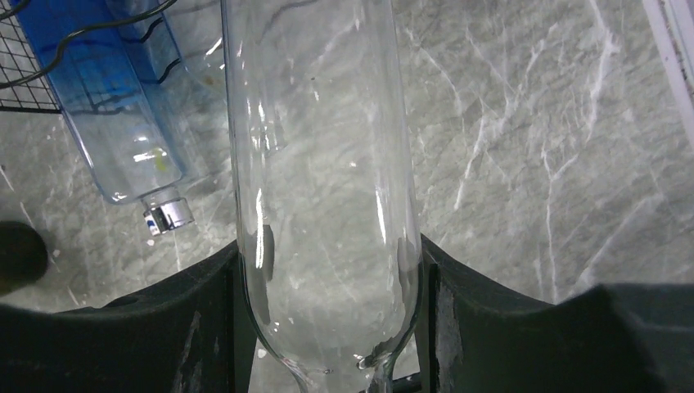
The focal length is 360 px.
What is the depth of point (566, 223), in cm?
30.7
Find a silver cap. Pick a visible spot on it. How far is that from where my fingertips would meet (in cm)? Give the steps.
Where the fingertips would meet: at (339, 239), depth ≈ 14.9 cm
Silver cap: at (169, 214), depth ≈ 28.2 cm
Ahead = object depth − fingertip depth = 28.2 − 14.9 = 13.3 cm
Right of the fingertips ≈ -14.1 cm
Down from the fingertips ≈ -0.3 cm
Distance = √(ahead² + right² + down²) = √(13.3² + (-14.1)² + (-0.3)²) = 19.4 cm
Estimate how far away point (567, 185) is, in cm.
30.1
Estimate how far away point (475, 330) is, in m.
0.061
